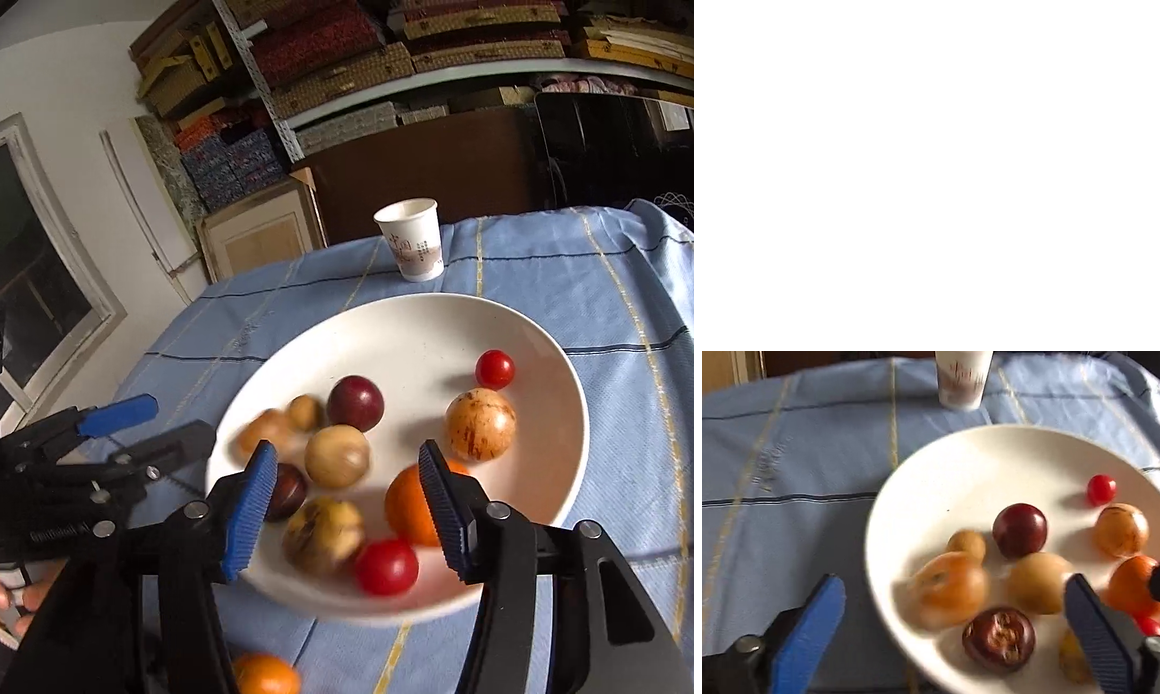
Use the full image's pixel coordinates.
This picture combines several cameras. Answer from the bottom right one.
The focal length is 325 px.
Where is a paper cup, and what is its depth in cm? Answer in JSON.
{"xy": [963, 369], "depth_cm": 34.2}
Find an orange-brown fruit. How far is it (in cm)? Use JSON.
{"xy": [952, 589], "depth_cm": 17.8}
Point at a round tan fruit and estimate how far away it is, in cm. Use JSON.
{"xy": [1039, 581], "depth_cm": 18.7}
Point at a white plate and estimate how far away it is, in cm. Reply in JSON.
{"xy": [983, 473], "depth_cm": 28.9}
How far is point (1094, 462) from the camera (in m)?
0.29
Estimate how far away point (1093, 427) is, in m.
0.39
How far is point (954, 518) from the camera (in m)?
0.26
